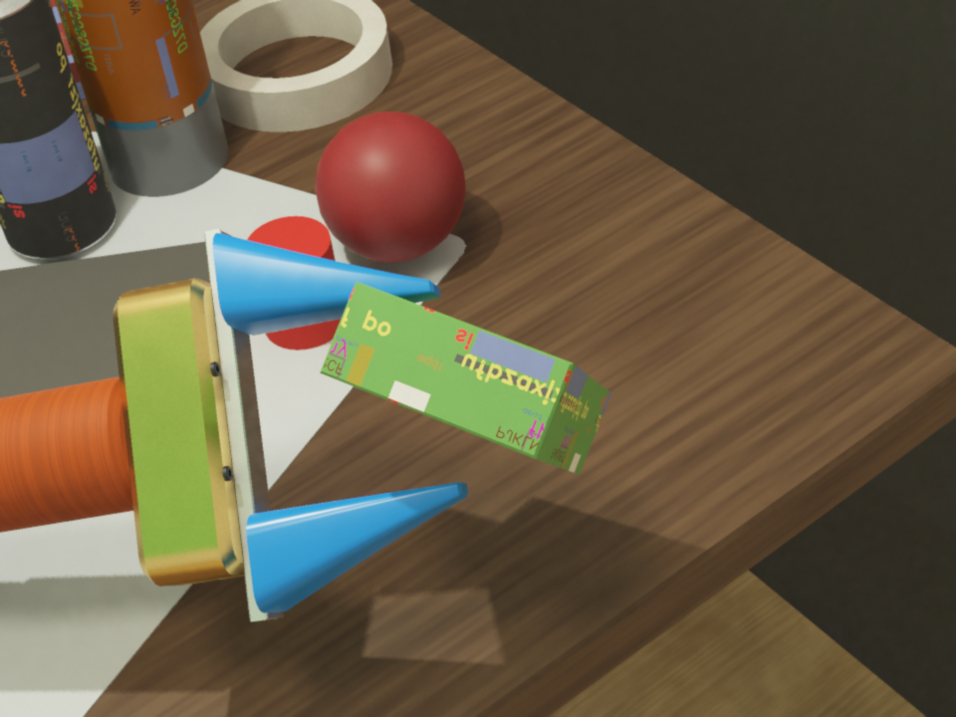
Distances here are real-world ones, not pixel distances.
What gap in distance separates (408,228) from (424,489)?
0.206 meters

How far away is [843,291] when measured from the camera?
2.217 ft

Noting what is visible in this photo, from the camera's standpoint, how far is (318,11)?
849mm

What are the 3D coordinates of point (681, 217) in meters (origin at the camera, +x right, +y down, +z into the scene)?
(0.093, -0.064, 0.721)

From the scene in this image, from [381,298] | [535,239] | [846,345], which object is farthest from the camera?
[535,239]

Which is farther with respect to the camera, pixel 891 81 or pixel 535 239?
pixel 891 81

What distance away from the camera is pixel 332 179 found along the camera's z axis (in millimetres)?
678

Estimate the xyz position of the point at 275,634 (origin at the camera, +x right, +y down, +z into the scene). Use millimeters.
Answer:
(-74, 100, 572)

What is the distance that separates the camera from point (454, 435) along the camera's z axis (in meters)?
0.635

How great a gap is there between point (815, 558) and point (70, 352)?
0.719m

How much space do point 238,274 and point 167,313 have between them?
0.026 m

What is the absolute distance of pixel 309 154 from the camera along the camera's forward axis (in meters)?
0.782

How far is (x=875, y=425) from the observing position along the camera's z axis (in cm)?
61.9

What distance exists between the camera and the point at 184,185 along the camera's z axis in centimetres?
76.6

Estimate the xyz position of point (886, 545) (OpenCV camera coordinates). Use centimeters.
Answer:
(29.6, 13.5, 114.0)

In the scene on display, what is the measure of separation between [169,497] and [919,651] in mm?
816

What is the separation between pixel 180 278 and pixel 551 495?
214 millimetres

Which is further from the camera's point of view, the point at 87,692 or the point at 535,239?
the point at 535,239

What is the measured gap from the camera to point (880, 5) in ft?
2.882

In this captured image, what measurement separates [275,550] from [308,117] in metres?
0.351

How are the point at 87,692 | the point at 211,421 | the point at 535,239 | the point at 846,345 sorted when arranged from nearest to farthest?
the point at 211,421 < the point at 87,692 < the point at 846,345 < the point at 535,239

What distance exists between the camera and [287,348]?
2.229 ft

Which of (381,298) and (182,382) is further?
(182,382)
